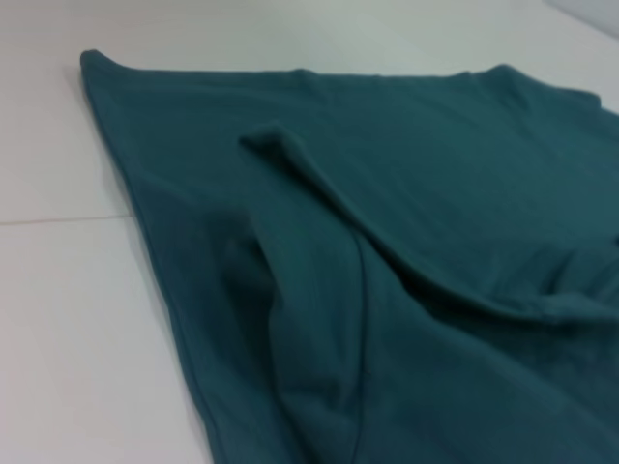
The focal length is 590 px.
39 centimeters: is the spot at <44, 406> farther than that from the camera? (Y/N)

N

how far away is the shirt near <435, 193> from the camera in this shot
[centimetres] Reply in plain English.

Its depth is about 40.6 centimeters.

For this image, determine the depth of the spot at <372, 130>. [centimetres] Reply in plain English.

It's 46.9 centimeters away.

